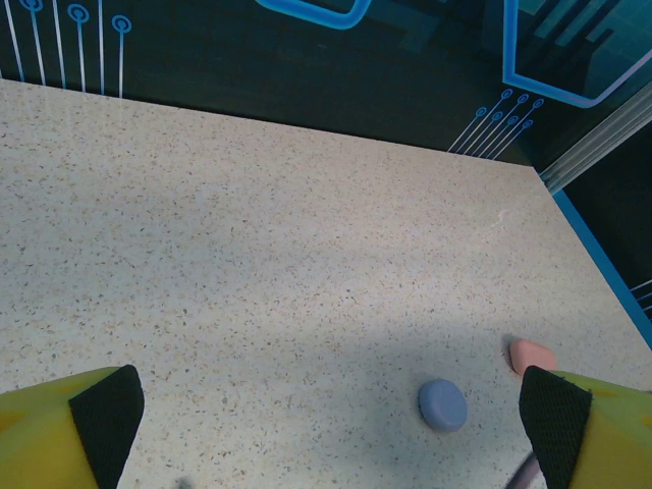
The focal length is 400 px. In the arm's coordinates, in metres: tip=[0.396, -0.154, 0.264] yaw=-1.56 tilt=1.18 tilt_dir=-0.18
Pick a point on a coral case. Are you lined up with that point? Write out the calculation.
Coral case: pixel (531, 355)
Spot straight below the gripper: below the image
Offset right in the image ≈ 0.357 m
Offset up in the image ≈ 0.153 m
Image right, in the arm's axes = (cos(yaw), sin(yaw)) = (cos(-1.56), sin(-1.56)) = (0.011, -1.000)
Image up, in the arm's axes = (-sin(yaw), cos(yaw)) = (1.000, 0.011)
Move = offset right × image right + offset up × image up = 0.357 × (0.011, -1.000) + 0.153 × (1.000, 0.011) = (0.157, -0.355) m
Target = tip + move = (0.396, -0.154) + (0.157, -0.355) = (0.553, -0.509) m
Length of the move = √(0.157² + (-0.355)²) = 0.388 m
Lined up (within 0.02 m)? 0.388 ≥ 0.02, so no
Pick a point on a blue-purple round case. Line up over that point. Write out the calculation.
Blue-purple round case: pixel (442, 404)
Spot straight below the gripper: below the image
Offset right in the image ≈ 0.220 m
Offset up in the image ≈ 0.082 m
Image right, in the arm's axes = (cos(yaw), sin(yaw)) = (cos(-1.56), sin(-1.56)) = (0.011, -1.000)
Image up, in the arm's axes = (-sin(yaw), cos(yaw)) = (1.000, 0.011)
Move = offset right × image right + offset up × image up = 0.220 × (0.011, -1.000) + 0.082 × (1.000, 0.011) = (0.084, -0.219) m
Target = tip + move = (0.396, -0.154) + (0.084, -0.219) = (0.480, -0.373) m
Length of the move = √(0.084² + (-0.219)²) = 0.235 m
Lined up before the move (within 0.02 m)? 0.235 ≥ 0.02, so no
